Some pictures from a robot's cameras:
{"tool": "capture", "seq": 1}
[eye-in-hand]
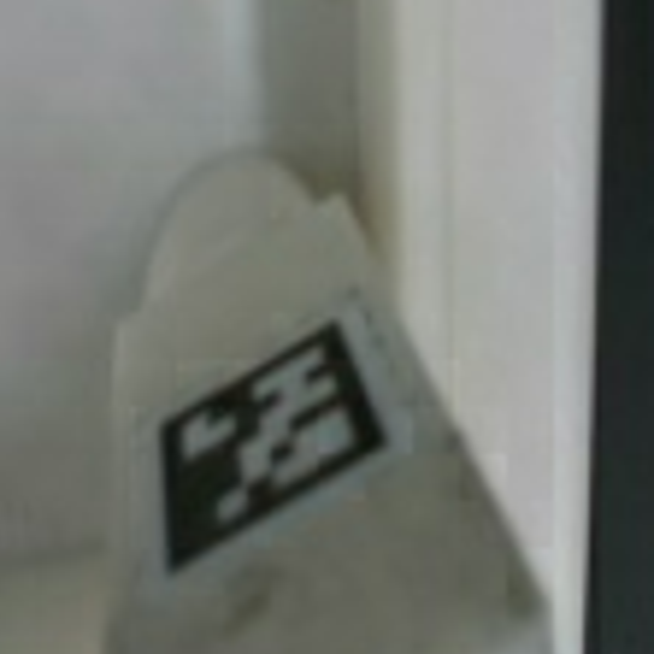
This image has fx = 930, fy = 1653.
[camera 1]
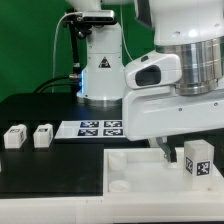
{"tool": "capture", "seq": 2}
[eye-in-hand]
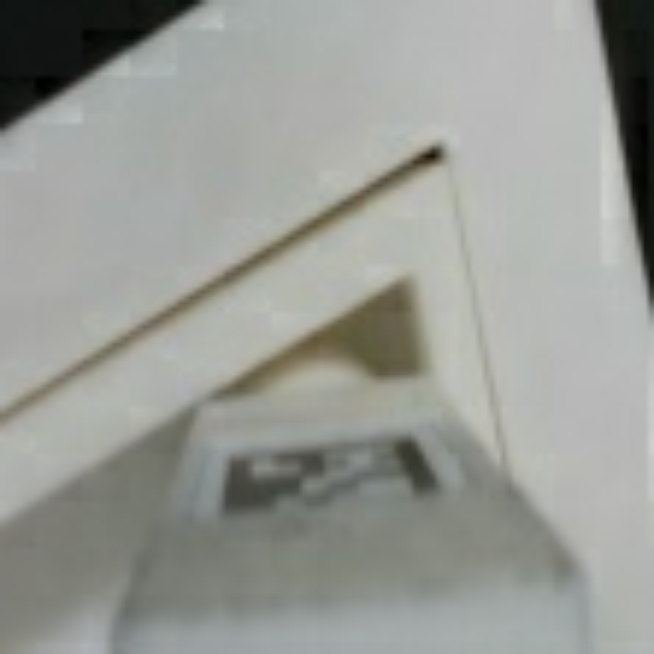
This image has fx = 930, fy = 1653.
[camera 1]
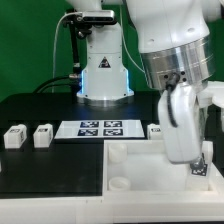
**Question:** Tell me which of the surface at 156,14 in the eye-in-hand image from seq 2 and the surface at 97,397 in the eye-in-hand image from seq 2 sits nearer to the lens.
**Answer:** Comparing the surface at 156,14 in the eye-in-hand image from seq 2 and the surface at 97,397 in the eye-in-hand image from seq 2, the smaller distance from the camera belongs to the surface at 97,397 in the eye-in-hand image from seq 2.

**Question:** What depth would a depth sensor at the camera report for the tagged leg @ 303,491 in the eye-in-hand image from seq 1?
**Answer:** Looking through the camera, the tagged leg @ 303,491 in the eye-in-hand image from seq 1 is about 8.2 centimetres away.

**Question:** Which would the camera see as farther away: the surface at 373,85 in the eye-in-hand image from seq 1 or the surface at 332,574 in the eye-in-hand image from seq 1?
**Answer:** As for the surface at 373,85 in the eye-in-hand image from seq 1 and the surface at 332,574 in the eye-in-hand image from seq 1, the farther away is the surface at 373,85 in the eye-in-hand image from seq 1.

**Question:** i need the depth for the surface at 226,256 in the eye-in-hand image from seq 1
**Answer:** The estimated depth of the surface at 226,256 in the eye-in-hand image from seq 1 from the camera is 12.1 centimetres.

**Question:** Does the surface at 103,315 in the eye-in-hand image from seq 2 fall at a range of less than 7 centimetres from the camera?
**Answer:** no

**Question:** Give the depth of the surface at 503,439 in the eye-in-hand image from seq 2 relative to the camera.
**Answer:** Relative to the camera, the surface at 503,439 in the eye-in-hand image from seq 2 sits at a depth of 11.8 centimetres.

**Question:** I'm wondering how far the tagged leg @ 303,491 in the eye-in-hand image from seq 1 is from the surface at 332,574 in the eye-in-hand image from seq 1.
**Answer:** The real-world distance between the surface at 332,574 in the eye-in-hand image from seq 1 and the tagged leg @ 303,491 in the eye-in-hand image from seq 1 is approximately 0.9 centimetres.

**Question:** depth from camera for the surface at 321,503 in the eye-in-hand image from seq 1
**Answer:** The camera is separated from the surface at 321,503 in the eye-in-hand image from seq 1 by 8.0 centimetres.

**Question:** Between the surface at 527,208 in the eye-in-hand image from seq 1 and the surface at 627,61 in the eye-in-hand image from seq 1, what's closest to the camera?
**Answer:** Between the surface at 527,208 in the eye-in-hand image from seq 1 and the surface at 627,61 in the eye-in-hand image from seq 1, the one closer to the camera is the surface at 527,208 in the eye-in-hand image from seq 1.

